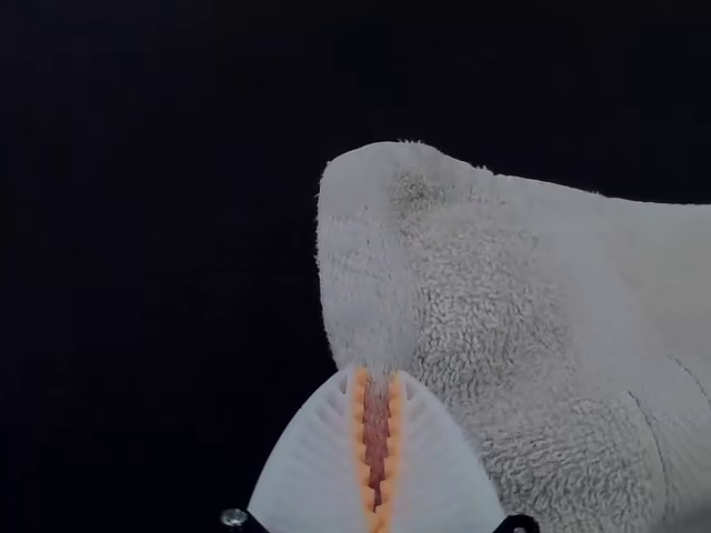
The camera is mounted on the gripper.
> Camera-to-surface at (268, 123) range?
27.0cm
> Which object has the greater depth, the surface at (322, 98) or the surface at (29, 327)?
the surface at (322, 98)
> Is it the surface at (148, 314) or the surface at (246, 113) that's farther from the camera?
the surface at (246, 113)
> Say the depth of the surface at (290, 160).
26.0cm
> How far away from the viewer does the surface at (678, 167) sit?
26.3cm
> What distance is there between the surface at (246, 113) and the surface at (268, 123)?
1.3cm
